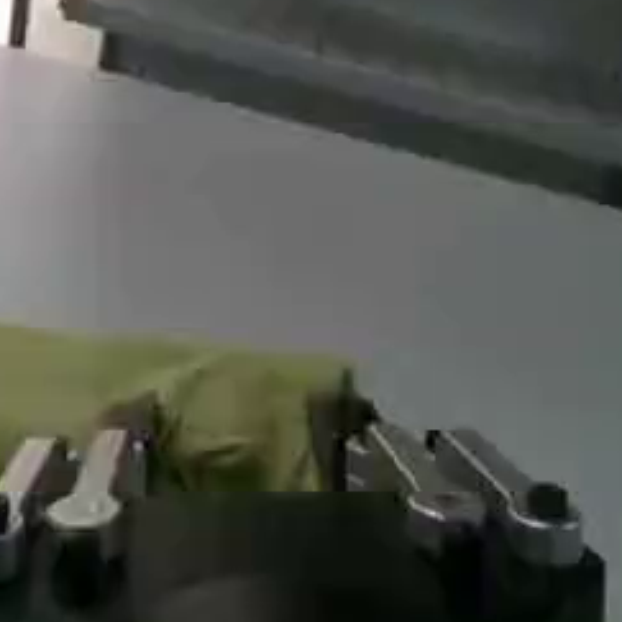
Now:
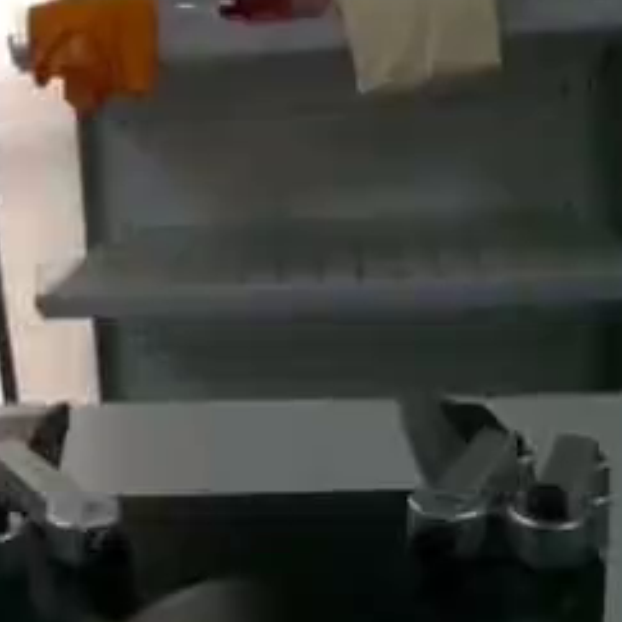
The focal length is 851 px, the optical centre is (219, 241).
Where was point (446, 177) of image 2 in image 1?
[505, 8]
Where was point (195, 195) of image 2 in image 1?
out of view
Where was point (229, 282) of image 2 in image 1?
[264, 38]
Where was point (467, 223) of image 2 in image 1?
[512, 60]
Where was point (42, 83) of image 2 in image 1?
out of view
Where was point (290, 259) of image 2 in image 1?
[330, 37]
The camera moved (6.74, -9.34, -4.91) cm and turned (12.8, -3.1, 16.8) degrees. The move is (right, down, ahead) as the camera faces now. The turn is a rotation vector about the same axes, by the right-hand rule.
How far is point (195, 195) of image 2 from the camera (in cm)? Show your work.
Same point in image 1: out of view, so can't triangulate
Depth by eye ≈ 158.5 cm
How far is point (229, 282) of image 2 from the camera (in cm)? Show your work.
Same point in image 1: (264, 38)
Lens distortion: small
Without the rotation = (264, 38) rotated by (-12.8, 3.1, -16.8) degrees = (276, 218)
Disparity in y = 218 − 282 = -64 px
Pixels from centre = 218 − 241 = -23 px
Depth = (focal length × move down − pixels from centre × move ahead) / disparity = (851 × (-9.34) − (-23) × (-4.91)) / (-64) = (-7948.34 − 112.93) / (-64) = -8061.27 / (-64) = 126.0 cm
